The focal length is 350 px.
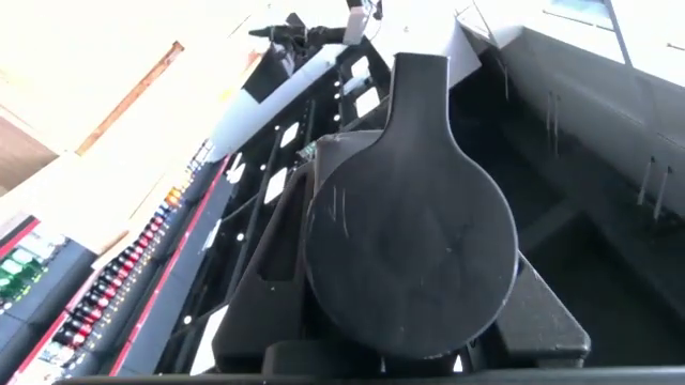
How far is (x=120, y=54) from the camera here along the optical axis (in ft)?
1.782

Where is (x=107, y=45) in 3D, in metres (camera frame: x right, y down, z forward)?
(-0.358, -0.220, 0.536)

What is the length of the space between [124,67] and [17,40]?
0.491 ft

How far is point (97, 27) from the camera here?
522 mm

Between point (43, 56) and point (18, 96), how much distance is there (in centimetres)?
8.6

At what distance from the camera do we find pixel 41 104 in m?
0.572

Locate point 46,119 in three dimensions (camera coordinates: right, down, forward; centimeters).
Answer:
(-49.5, -11.3, 58.3)

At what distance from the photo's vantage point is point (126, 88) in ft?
1.874

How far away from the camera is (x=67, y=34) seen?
52.5 centimetres

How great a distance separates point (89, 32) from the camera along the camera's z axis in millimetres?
525

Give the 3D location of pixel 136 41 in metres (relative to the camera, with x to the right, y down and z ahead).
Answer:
(-0.313, -0.226, 0.535)

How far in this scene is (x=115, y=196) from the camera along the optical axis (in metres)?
0.699

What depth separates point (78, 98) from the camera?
22.67 inches

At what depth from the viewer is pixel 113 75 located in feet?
1.836
